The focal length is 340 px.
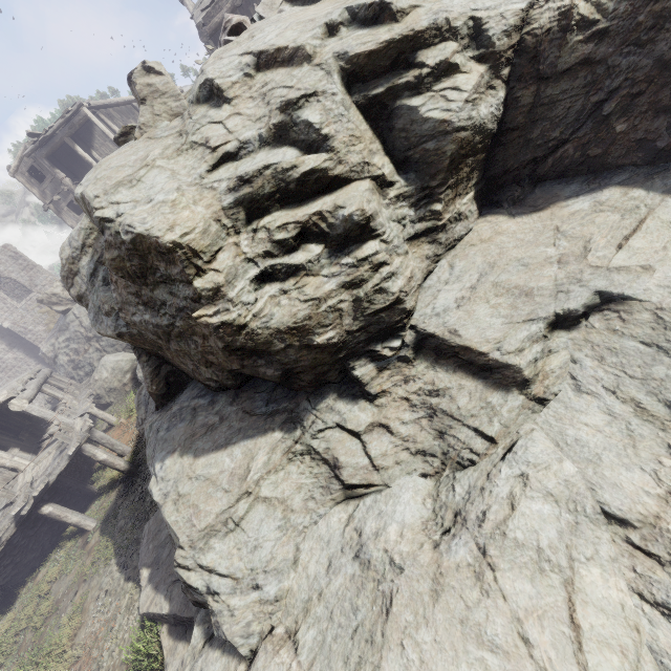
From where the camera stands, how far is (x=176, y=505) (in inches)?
197

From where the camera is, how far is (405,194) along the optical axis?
4266mm

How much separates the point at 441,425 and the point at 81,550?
14.3m

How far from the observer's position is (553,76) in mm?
4223

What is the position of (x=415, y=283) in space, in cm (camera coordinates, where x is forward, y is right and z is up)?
(438, 105, 68)

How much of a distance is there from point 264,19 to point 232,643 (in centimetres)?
851

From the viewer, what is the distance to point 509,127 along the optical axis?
459 cm

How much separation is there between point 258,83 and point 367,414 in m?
4.47

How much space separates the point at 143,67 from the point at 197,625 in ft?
26.8

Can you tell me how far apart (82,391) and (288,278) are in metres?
22.2

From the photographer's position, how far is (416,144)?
13.5ft

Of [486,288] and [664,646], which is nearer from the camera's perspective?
[664,646]

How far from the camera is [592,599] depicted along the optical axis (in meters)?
2.85

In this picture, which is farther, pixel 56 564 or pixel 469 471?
pixel 56 564

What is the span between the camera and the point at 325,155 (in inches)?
151

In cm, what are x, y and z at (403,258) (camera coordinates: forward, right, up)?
(424, 85, 97)

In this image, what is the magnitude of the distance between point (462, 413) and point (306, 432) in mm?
2229

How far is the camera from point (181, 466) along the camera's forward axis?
5.26m

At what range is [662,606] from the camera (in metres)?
2.67

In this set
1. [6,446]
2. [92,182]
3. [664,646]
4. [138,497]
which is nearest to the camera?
[664,646]

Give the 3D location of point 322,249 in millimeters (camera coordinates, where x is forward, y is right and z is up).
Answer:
(4074, -159, 1050)

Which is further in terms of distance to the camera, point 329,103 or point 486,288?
point 486,288

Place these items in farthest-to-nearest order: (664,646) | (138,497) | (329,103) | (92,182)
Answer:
(138,497)
(92,182)
(329,103)
(664,646)
